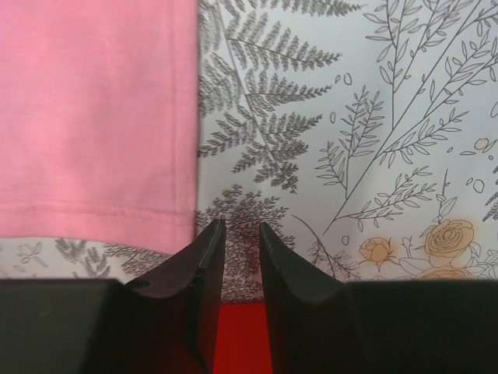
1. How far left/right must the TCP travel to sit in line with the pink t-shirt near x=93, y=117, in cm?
left by 6.5
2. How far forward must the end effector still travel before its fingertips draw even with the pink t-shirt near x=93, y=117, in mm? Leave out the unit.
29
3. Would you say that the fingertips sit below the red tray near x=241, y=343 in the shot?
no
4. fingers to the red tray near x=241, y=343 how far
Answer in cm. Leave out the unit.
6.8
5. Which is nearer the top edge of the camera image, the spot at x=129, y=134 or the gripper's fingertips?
the spot at x=129, y=134
